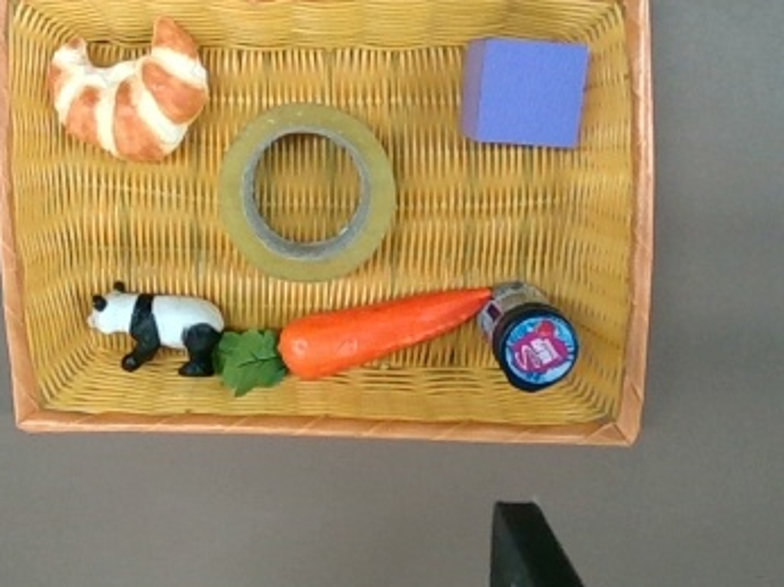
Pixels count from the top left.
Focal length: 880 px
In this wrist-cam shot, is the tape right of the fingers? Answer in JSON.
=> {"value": true}
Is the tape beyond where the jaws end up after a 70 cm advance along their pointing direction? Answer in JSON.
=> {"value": false}
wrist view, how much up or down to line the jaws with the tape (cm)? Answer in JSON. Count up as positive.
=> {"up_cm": 0.4}
